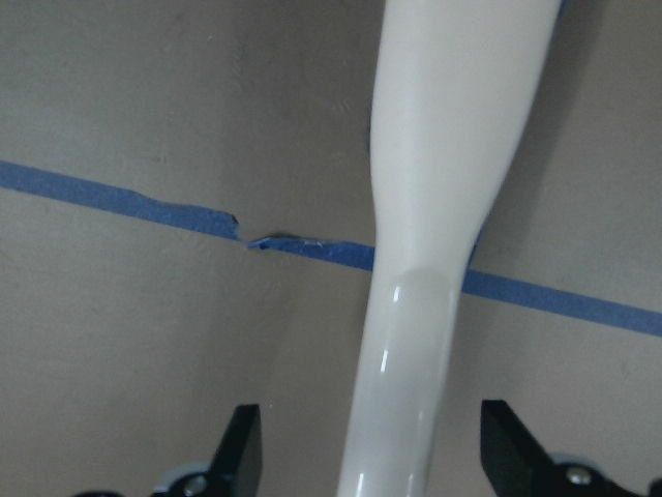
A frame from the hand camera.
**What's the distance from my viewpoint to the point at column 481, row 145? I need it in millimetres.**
119

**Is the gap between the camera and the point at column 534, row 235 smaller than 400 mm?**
Yep.

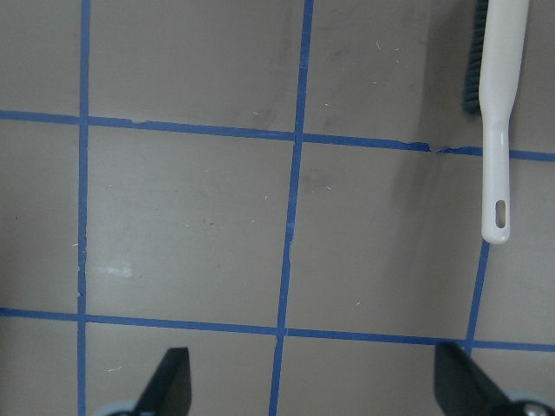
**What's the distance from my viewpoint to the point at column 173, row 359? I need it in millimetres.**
135

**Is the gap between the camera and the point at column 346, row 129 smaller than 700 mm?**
Yep.

